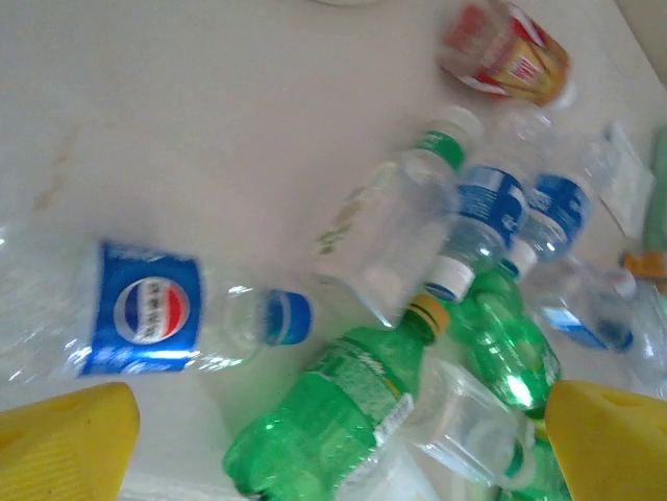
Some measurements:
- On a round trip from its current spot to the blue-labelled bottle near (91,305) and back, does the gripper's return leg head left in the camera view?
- no
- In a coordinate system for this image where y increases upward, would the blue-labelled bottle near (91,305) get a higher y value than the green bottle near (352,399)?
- yes
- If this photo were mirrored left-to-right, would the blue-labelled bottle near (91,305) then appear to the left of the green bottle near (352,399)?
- no
